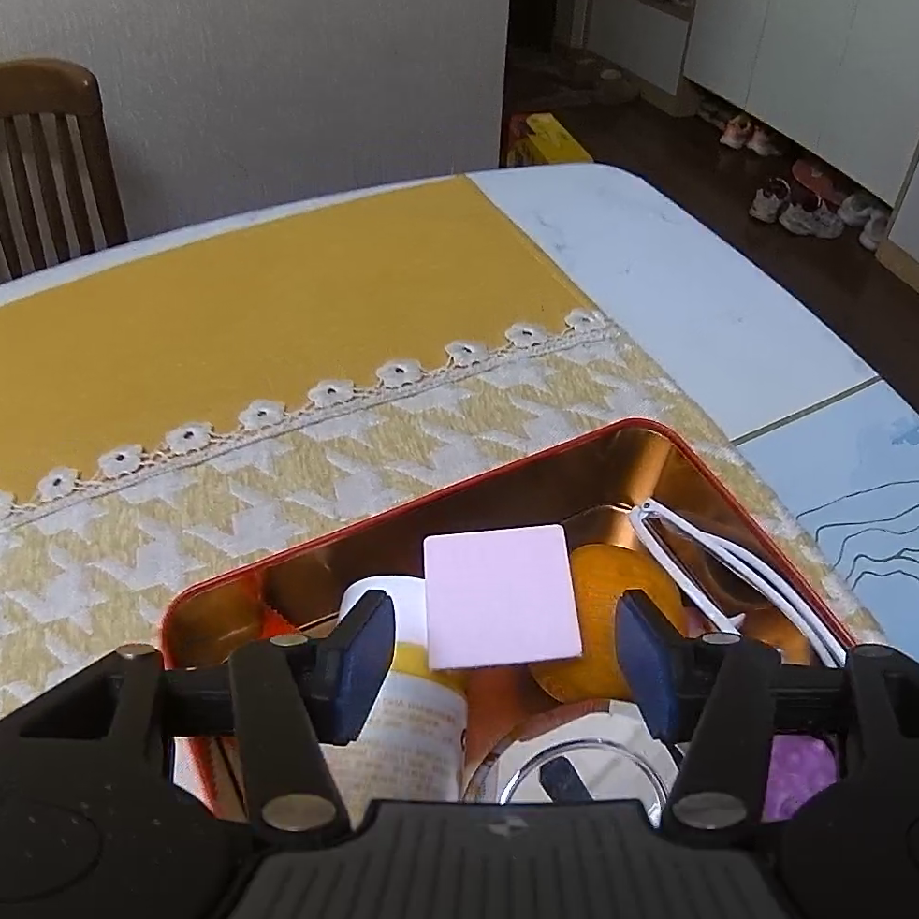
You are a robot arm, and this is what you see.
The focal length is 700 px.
A card covers exactly one half of the image, right or left. Which half must it be if the part of the yellow cloth near x=186, y=340 is hidden?
Answer:
Left.
Measured horizontally, which side edge of the photo is a shorter distance from the yellow cloth near x=186, y=340: left or right?
Answer:
Left.
